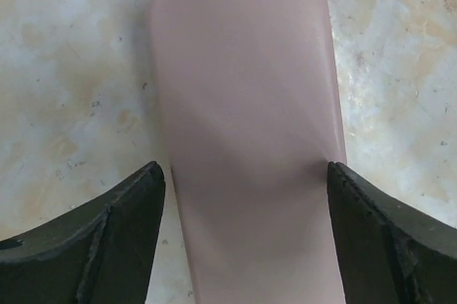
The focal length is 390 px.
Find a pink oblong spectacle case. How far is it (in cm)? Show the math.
Position in the image: (243, 39)
Opposite edges: (174, 178), (344, 157)
Span in the image = √((344 − 174)² + (178 − 157)²) = 171 px
Real span ≈ 6.7 cm
Depth = focal length × real span / span in the image = 390 × 6.7 / 171 = 15.3 cm
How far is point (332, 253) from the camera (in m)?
0.155
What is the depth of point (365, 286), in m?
0.102
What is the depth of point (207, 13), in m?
0.139
